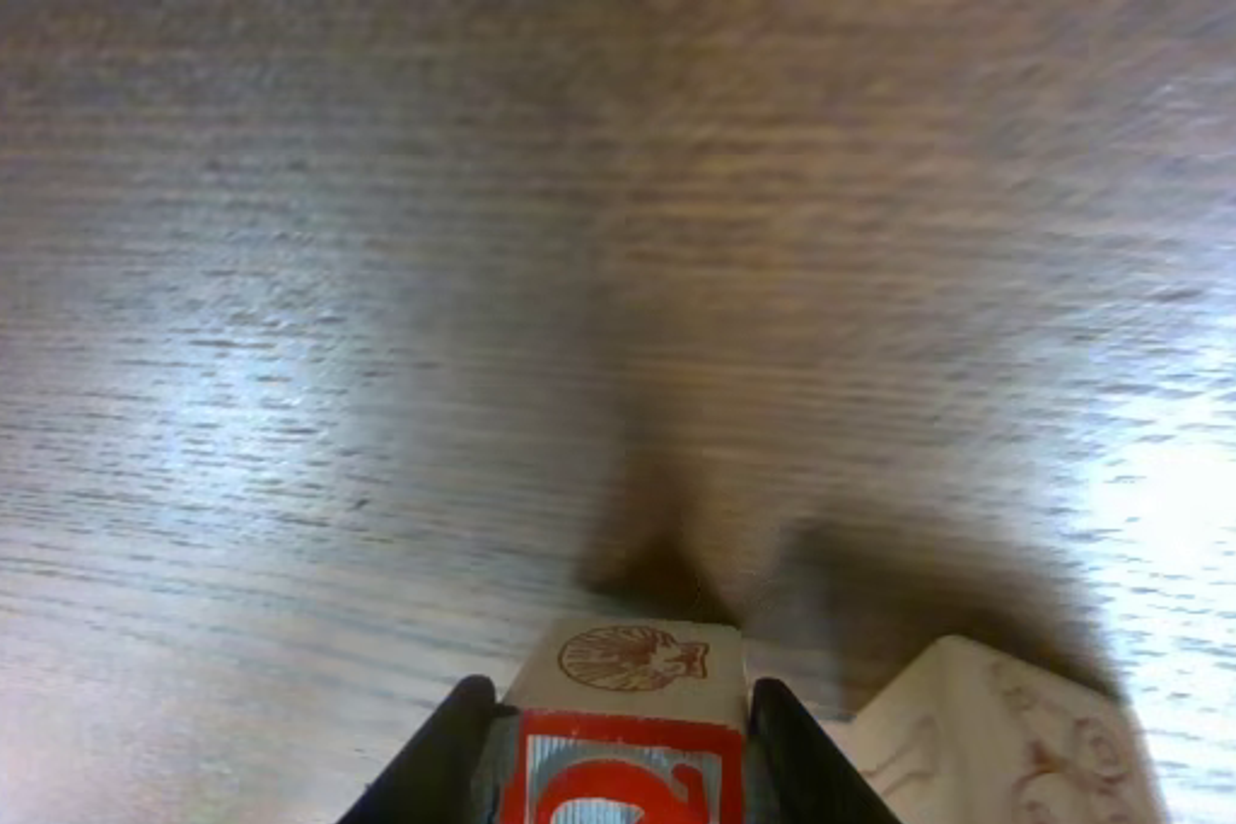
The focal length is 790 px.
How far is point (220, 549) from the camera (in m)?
0.140
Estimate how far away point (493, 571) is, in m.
0.125
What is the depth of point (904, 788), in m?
0.099
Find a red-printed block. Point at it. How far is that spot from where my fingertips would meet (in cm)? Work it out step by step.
Where the fingertips would meet: at (616, 719), depth ≈ 9.5 cm
Red-printed block: at (621, 796), depth ≈ 8.3 cm
Forward = object depth - fingertip depth = 8.3 - 9.5 = -1.2 cm
Right of the fingertips ≈ 0.1 cm
Down from the fingertips ≈ 0.4 cm
Total distance = √(forward² + right² + down²) = √((-1.2)² + 0.1² + 0.4²) = 1.3 cm
